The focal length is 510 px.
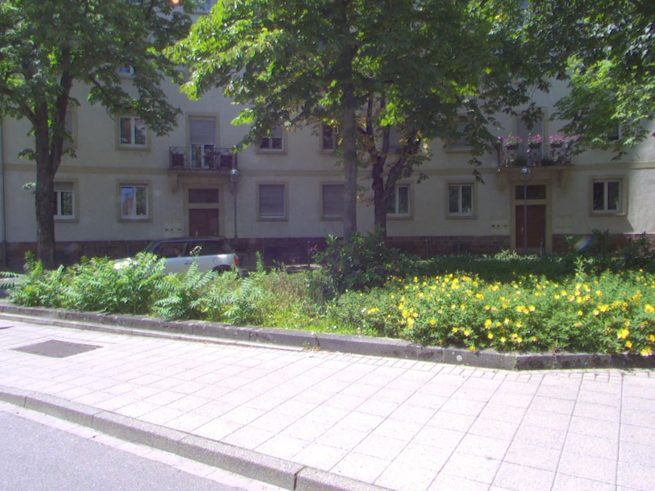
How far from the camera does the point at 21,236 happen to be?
66.5 feet

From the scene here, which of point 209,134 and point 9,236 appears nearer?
point 9,236

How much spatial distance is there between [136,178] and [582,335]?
20649 mm

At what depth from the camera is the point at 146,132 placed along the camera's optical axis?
22366 millimetres

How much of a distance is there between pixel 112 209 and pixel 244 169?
610cm

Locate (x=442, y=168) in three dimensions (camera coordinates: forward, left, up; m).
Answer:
(24.45, -5.44, 3.50)

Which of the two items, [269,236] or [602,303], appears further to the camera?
[269,236]

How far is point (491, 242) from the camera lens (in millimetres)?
24371

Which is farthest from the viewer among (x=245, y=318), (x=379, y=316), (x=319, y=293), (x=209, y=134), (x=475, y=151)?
(x=209, y=134)

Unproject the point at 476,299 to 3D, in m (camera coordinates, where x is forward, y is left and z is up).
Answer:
(5.58, -1.60, -0.56)

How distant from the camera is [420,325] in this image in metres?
5.62

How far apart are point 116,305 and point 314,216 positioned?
1630 centimetres

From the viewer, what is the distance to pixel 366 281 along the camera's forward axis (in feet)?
24.3

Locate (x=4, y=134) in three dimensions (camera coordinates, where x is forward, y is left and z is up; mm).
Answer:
(19863, 13004, 4284)

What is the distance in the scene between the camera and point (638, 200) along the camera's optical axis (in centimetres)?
2315

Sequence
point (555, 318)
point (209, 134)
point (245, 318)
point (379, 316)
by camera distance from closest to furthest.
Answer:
point (555, 318), point (379, 316), point (245, 318), point (209, 134)

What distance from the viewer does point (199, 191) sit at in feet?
76.4

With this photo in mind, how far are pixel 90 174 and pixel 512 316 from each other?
67.0 feet

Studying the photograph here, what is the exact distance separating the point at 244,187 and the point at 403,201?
7758 millimetres

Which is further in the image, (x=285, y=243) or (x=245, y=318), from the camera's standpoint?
(x=285, y=243)

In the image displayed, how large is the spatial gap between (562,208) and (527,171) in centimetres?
368

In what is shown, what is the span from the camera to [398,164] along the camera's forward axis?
799 inches

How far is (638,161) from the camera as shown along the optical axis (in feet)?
75.8
